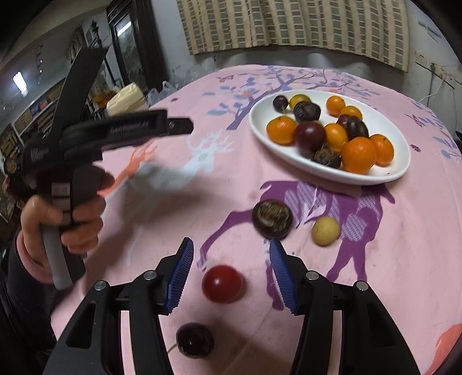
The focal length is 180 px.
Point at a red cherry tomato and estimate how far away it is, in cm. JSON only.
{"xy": [221, 283], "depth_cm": 11.4}
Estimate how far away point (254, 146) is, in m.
0.237
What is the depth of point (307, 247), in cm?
14.3
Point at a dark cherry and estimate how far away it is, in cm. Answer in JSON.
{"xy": [195, 340], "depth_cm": 8.9}
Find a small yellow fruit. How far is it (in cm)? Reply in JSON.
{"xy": [325, 231], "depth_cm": 13.0}
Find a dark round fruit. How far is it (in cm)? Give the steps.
Pixel: (272, 218)
Endpoints: (251, 219), (293, 219)
Size in pixels = 293 - 251 = 42 px
True size ≈ 3.7 cm
Distance from the camera = focal length * true size / size in pixels = 180 * 3.7 / 42 = 15.9 cm
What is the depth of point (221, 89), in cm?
43.6
